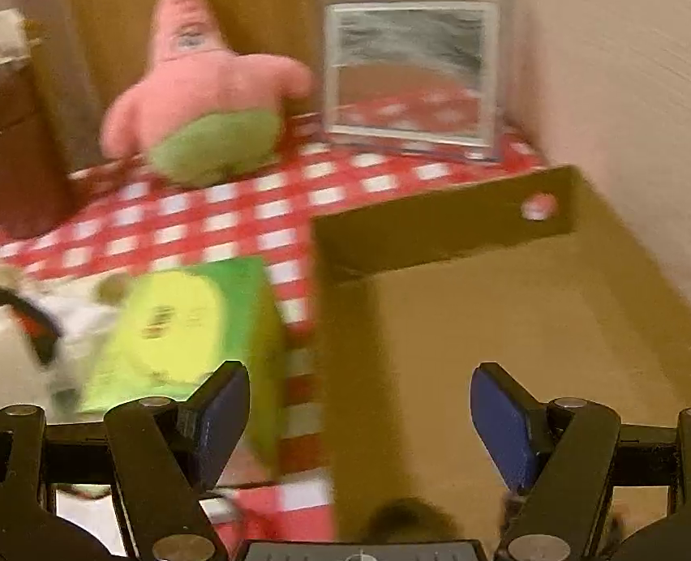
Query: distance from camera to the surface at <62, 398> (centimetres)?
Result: 39.3
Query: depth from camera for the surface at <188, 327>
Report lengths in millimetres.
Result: 351
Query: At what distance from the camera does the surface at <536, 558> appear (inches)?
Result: 2.4
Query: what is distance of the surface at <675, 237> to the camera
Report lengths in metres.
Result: 0.376
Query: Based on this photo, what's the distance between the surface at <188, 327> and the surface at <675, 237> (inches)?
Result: 12.8
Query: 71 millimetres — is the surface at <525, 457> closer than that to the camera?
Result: nope
